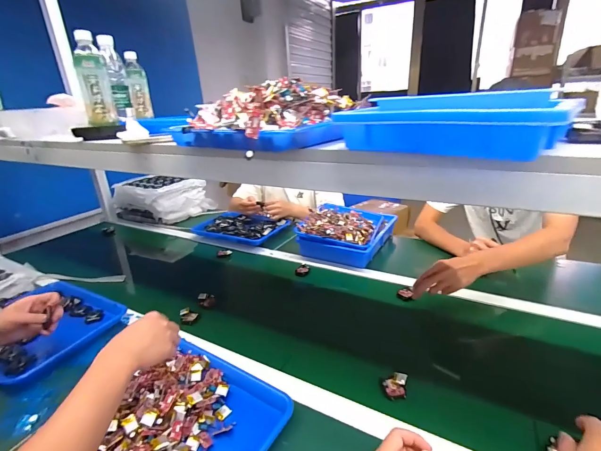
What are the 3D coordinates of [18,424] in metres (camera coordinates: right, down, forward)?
(-0.470, 0.332, 0.526)

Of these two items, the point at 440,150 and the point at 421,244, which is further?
the point at 421,244

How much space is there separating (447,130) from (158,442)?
0.541m

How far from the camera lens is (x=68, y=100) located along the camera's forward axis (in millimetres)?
966

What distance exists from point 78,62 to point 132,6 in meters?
1.301

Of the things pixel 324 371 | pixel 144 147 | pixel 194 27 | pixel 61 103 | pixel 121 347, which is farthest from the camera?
pixel 194 27

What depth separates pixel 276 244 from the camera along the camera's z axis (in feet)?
3.686

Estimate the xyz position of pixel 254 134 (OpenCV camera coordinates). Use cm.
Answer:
(-5.2, -10.2, 35.3)

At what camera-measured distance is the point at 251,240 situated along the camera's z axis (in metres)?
1.061

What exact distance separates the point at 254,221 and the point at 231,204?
0.295 meters

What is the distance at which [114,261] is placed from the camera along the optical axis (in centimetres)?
147.7

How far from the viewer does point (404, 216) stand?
2367 millimetres

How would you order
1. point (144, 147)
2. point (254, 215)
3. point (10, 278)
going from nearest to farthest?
point (144, 147) → point (10, 278) → point (254, 215)

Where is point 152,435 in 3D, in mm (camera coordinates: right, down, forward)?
(-215, 305, 459)

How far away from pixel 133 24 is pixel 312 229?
153.1 centimetres

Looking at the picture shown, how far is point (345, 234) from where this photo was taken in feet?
3.066

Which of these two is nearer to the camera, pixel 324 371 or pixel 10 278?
pixel 324 371

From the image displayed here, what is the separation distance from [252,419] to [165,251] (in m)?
0.943

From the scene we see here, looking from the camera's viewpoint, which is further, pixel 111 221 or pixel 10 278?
pixel 111 221

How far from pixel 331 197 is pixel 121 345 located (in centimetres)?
96.2

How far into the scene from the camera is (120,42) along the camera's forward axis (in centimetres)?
155.3

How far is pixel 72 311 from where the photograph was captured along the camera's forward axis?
29.94 inches

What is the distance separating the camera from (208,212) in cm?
143.4
